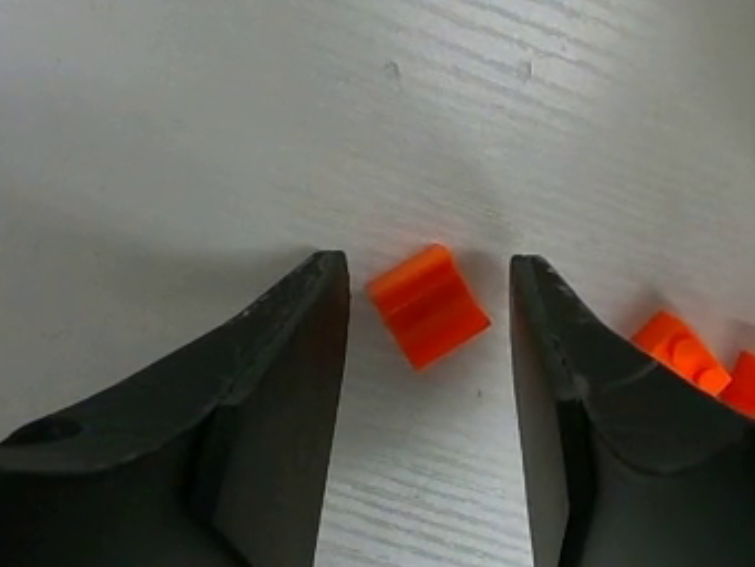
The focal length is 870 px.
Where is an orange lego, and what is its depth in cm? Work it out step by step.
Position in the image: (428, 308)
Opposite edges: (403, 264), (452, 348)
Span in pixels = √((452 − 403)² + (348 − 264)²) = 97 px
Actual span ≈ 1.7 cm
Depth = focal length × actual span / span in pixels = 870 × 1.7 / 97 = 15.2 cm
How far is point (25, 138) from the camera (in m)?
0.139
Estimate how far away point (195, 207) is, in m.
0.146
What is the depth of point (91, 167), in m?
0.141
